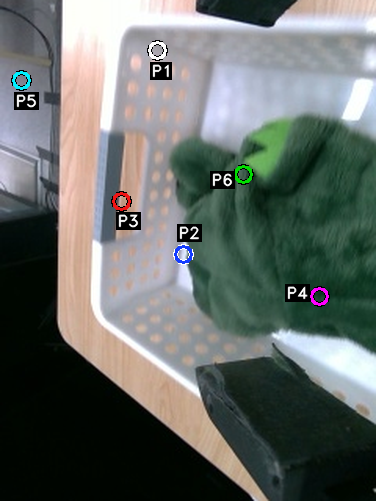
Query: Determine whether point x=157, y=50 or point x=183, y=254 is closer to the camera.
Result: point x=157, y=50
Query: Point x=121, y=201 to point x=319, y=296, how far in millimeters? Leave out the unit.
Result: 223
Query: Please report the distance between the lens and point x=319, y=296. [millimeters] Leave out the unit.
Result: 173
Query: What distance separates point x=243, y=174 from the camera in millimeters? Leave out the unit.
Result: 190
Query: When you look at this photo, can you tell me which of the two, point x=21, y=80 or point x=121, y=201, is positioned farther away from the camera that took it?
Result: point x=21, y=80
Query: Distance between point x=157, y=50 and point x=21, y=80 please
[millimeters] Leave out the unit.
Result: 1666
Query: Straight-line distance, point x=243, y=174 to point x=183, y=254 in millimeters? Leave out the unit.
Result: 127
